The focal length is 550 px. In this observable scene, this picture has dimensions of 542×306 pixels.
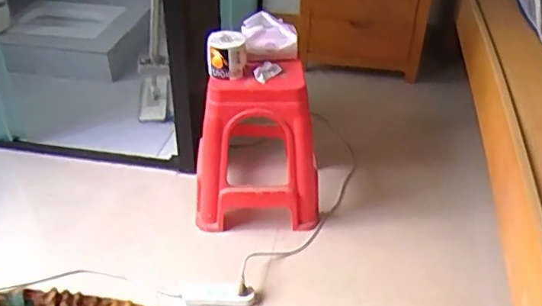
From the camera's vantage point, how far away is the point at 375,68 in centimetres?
236.9

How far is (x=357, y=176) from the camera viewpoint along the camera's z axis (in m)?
1.873

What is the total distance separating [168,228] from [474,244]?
2.783 ft

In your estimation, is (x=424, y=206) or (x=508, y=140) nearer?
(x=508, y=140)

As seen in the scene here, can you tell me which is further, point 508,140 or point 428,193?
point 428,193

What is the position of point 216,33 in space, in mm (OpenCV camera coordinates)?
(-147, -323, 1484)

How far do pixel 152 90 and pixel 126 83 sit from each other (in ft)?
0.567

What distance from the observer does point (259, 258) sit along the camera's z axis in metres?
1.522

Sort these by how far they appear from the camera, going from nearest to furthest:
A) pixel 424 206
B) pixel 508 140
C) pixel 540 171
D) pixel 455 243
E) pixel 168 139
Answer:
pixel 540 171
pixel 508 140
pixel 455 243
pixel 424 206
pixel 168 139

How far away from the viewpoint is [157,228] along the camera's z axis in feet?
5.023

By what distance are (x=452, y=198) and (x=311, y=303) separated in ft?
2.058

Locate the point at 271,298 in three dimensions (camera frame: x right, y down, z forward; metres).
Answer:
(0.002, 0.381, 1.436)

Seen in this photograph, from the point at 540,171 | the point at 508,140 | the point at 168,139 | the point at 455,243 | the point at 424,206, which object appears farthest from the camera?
the point at 168,139

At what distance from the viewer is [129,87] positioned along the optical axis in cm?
218.7

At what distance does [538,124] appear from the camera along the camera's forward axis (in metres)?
1.512

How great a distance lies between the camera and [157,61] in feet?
6.541

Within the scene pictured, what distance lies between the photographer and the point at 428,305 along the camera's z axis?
53.48 inches

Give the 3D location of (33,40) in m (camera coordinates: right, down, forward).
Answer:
(-1.021, -0.486, 2.338)

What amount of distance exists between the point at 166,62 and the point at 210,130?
57.6 centimetres

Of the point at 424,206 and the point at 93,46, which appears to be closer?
the point at 424,206

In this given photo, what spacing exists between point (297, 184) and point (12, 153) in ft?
3.364

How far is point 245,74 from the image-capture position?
149.6cm

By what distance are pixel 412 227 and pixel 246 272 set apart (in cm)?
53.7
